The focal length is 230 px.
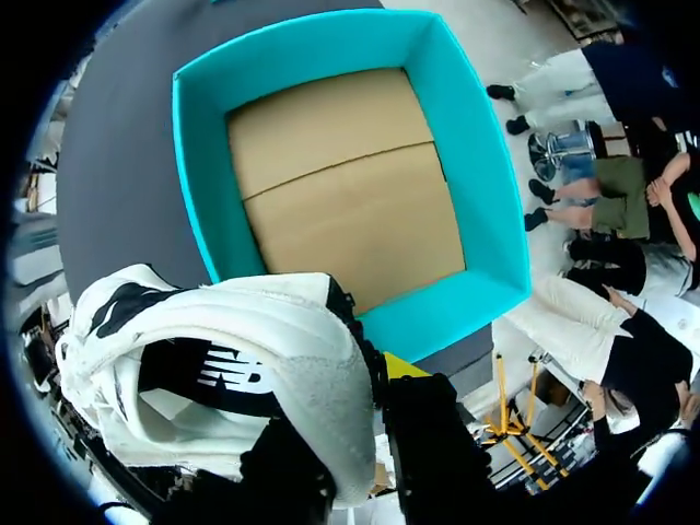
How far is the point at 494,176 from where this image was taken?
0.695ft

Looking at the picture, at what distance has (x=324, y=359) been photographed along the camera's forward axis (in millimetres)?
73

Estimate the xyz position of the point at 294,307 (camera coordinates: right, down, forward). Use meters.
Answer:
(-0.027, 0.015, 0.083)

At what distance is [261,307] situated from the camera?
0.08 m

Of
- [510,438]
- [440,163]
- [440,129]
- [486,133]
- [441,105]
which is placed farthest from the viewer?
[510,438]

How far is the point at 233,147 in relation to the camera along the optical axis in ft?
0.81

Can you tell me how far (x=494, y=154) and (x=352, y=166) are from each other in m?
0.18

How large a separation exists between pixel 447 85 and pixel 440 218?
0.19 metres

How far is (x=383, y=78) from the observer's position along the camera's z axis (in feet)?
0.85

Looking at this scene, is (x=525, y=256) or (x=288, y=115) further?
(x=288, y=115)

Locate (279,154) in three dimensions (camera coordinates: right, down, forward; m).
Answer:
(-0.117, -0.152, 0.263)

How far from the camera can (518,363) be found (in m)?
1.58

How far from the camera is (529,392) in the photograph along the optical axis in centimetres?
160.0

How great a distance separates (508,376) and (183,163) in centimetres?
226.1

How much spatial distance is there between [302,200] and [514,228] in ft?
0.85

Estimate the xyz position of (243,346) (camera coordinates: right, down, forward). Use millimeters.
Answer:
(-43, 27, 68)

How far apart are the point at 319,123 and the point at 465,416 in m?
1.81

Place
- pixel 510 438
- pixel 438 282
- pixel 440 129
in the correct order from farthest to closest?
1. pixel 510 438
2. pixel 438 282
3. pixel 440 129

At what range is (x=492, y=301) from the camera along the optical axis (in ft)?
0.80

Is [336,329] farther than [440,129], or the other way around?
[440,129]

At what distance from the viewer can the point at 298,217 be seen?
0.29 meters

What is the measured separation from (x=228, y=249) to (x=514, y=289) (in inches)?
12.72
